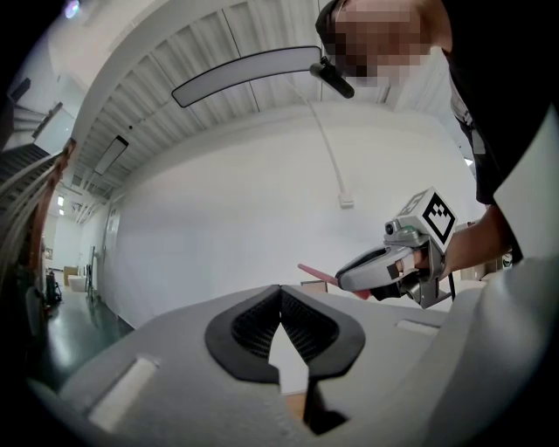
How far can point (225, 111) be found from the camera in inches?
49.32

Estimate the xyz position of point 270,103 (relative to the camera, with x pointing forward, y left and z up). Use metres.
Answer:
(1.232, 0.106, 1.393)

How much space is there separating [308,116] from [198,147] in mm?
1324

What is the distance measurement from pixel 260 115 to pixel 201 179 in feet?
3.285

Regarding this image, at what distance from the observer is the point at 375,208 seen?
0.799 metres

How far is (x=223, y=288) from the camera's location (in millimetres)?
842

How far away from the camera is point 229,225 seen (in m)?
0.962

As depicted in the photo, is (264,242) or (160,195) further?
(160,195)

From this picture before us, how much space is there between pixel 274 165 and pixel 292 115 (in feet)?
2.376

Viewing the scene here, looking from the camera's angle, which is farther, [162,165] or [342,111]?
[162,165]

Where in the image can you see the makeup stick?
(314, 271)

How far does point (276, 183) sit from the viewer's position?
0.983 meters

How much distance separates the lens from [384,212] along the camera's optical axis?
77.7cm

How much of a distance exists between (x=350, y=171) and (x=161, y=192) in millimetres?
2020

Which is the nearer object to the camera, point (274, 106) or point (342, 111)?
point (342, 111)

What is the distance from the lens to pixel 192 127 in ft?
4.463

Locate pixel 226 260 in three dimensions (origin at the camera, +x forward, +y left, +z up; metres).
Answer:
(0.893, 0.381, -0.280)

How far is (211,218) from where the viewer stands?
1.009 meters
